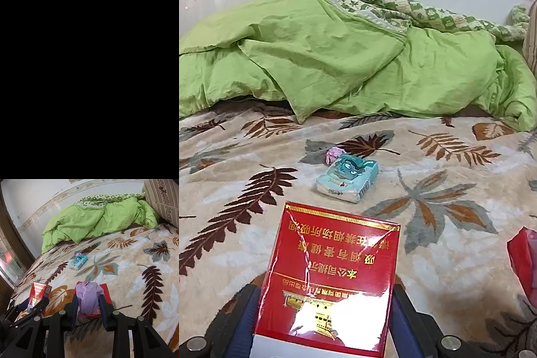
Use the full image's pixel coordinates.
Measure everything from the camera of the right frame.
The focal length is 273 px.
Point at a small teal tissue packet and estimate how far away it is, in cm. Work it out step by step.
Position in the image: (347, 175)
Opposite edges: (324, 171), (371, 184)
Apparent span = √((371 - 324)² + (184 - 171)²) = 49 px
True span ≈ 5.8 cm
Distance from the camera = focal length × true span / apparent span = 273 × 5.8 / 49 = 32.3 cm
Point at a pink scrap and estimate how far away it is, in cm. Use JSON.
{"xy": [335, 153], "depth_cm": 36.5}
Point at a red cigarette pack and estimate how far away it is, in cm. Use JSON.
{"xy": [332, 279], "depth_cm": 10.9}
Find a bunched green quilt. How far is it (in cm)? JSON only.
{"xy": [325, 62], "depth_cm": 50.4}
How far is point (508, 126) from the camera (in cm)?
54.8
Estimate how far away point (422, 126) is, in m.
0.512
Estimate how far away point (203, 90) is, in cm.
54.7
